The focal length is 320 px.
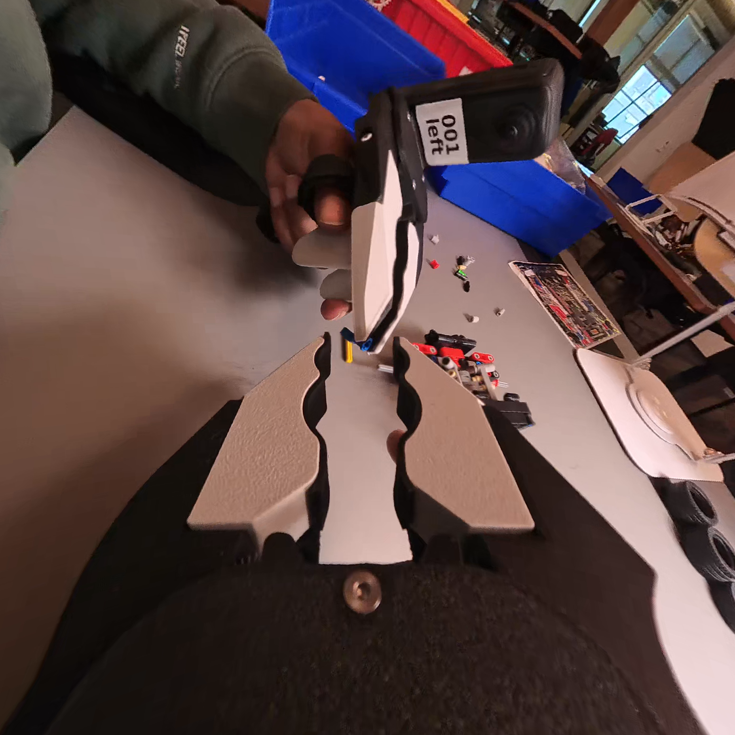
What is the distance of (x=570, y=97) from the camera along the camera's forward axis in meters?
2.862

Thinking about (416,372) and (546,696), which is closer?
(546,696)

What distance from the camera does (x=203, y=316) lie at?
0.198 meters

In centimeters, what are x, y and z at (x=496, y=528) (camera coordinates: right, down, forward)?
(2.5, 3.1, 6.3)

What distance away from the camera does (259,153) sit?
23.2cm

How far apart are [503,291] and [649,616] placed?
1.363 ft

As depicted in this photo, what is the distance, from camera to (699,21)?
3.960 m

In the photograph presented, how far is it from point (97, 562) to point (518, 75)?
0.255m

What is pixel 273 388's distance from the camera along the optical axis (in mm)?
99

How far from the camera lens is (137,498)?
0.067 meters

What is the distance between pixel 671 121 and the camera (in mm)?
3719

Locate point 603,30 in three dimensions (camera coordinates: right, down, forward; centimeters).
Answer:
(233.2, -332.9, 316.5)

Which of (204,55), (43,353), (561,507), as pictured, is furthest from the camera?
(204,55)

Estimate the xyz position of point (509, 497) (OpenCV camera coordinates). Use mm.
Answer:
(30, 28, 68)

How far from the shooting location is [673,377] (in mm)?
1579

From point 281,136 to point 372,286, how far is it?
0.151 metres

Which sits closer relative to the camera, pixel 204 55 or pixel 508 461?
pixel 508 461

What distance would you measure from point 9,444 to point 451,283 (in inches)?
14.32

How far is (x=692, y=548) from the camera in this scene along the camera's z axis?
29.6cm

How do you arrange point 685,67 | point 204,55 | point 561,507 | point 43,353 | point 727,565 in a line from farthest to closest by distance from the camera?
1. point 685,67
2. point 727,565
3. point 204,55
4. point 43,353
5. point 561,507

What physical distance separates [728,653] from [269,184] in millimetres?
505

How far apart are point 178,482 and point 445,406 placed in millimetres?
70
